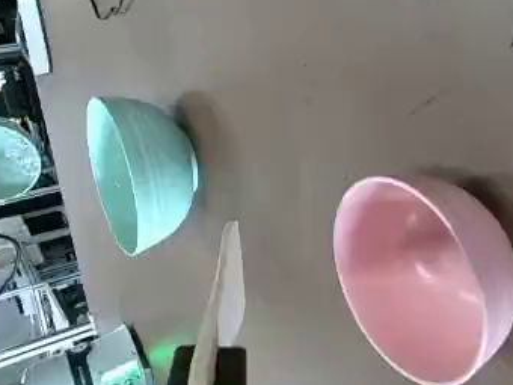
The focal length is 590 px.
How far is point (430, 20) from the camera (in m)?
0.333
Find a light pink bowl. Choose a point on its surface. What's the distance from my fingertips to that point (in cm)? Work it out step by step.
Where the fingertips would meet: pixel (215, 370), depth ≈ 15.6 cm
Light pink bowl: pixel (424, 260), depth ≈ 36.4 cm
Ahead = object depth - fingertip depth = 36.4 - 15.6 = 20.8 cm
Right of the fingertips ≈ 11.9 cm
Down from the fingertips ≈ 0.5 cm
Distance = √(ahead² + right² + down²) = √(20.8² + 11.9² + 0.5²) = 24.0 cm
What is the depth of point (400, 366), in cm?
33.9
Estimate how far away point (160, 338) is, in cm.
109.9
